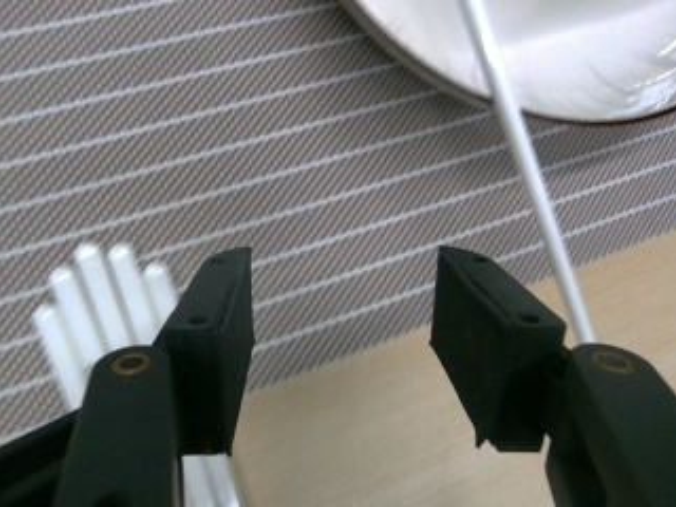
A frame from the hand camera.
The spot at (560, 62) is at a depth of 16 cm.
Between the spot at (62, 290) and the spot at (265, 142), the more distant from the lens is the spot at (265, 142).
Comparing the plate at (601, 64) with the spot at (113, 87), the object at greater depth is the plate at (601, 64).
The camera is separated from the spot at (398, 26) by 15 cm.
